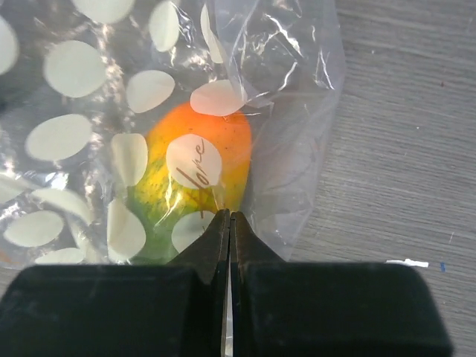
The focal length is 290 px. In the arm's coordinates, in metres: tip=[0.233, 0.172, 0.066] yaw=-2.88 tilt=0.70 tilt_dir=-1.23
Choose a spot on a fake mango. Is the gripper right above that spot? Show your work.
Fake mango: at (195, 175)
Spot straight below the gripper: (232, 206)
Error right in the image ≈ -0.019 m
Error up in the image ≈ 0.019 m
Image right, in the arm's axes = (cos(yaw), sin(yaw)) = (cos(-2.88), sin(-2.88)) = (-0.966, -0.259)
Image up, in the arm's axes = (-sin(yaw), cos(yaw)) = (0.259, -0.966)
Move = error right · image right + error up · image up = -0.019 · (-0.966, -0.259) + 0.019 · (0.259, -0.966) = (0.023, -0.013) m
Goal = tip + move = (0.233, 0.172) + (0.023, -0.013) = (0.256, 0.159) m
Distance to move = √(0.023² + (-0.013)²) = 0.026 m
Lined up (within 0.02 m)? 0.026 ≥ 0.02, so no
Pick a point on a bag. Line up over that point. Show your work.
Bag: at (152, 114)
Spot straight below the gripper: (232, 206)
Error right in the image ≈ -0.051 m
Error up in the image ≈ 0.053 m
Image right, in the arm's axes = (cos(yaw), sin(yaw)) = (cos(-2.88), sin(-2.88)) = (-0.966, -0.259)
Image up, in the arm's axes = (-sin(yaw), cos(yaw)) = (0.259, -0.966)
Move = error right · image right + error up · image up = -0.051 · (-0.966, -0.259) + 0.053 · (0.259, -0.966) = (0.063, -0.038) m
Goal = tip + move = (0.233, 0.172) + (0.063, -0.038) = (0.296, 0.134) m
Distance to move = √(0.063² + (-0.038)²) = 0.074 m
Lined up already (within 0.02 m)? 0.074 ≥ 0.02, so no
